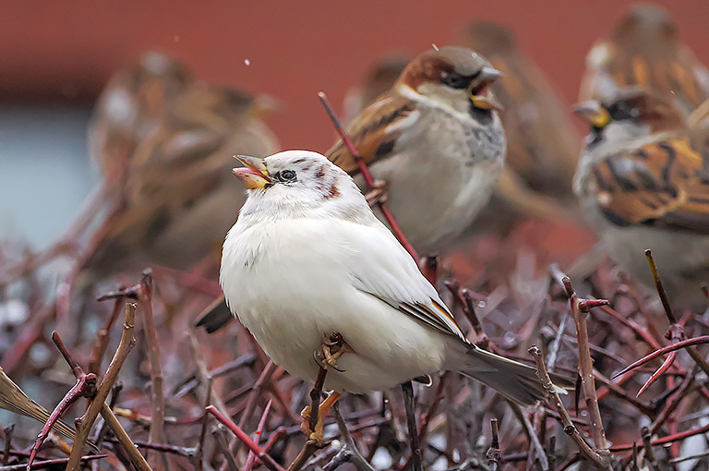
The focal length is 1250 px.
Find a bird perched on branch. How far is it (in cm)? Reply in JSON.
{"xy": [342, 286], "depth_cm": 43.9}
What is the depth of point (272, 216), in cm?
46.2
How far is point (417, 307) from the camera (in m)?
0.456
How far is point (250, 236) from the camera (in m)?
0.453
